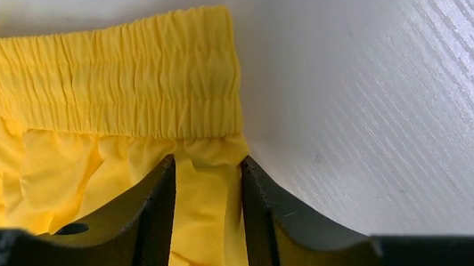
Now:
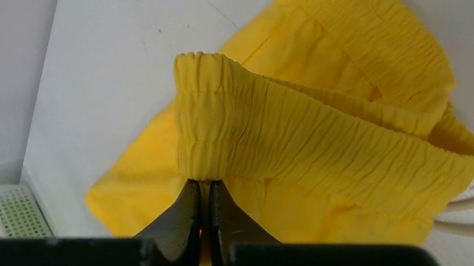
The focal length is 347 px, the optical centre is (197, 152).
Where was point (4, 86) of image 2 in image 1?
out of view
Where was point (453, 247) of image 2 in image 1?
out of view
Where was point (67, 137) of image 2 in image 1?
out of view
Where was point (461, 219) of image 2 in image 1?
out of view
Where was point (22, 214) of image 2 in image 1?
out of view
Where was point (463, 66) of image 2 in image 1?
out of view
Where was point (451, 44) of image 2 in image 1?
out of view
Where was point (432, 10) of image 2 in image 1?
out of view
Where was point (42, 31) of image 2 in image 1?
out of view
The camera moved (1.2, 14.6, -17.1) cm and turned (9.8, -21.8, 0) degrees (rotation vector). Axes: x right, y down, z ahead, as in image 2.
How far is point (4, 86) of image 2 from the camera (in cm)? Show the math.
Same point in image 1: out of view, so can't triangulate
Estimated depth ≈ 66.1 cm
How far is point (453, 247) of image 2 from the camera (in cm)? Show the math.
Same point in image 1: out of view, so can't triangulate
Estimated depth ≈ 26.3 cm
